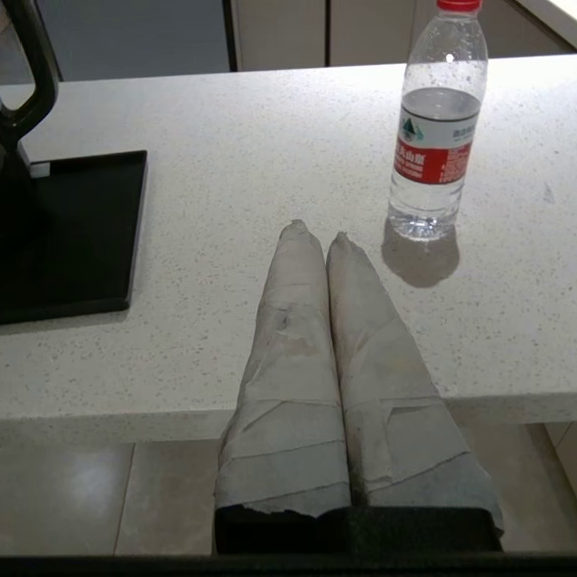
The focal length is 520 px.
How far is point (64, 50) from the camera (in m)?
1.706
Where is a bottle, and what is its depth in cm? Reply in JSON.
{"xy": [433, 144], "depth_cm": 39.8}
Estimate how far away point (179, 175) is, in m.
0.559
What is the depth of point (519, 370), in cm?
35.9
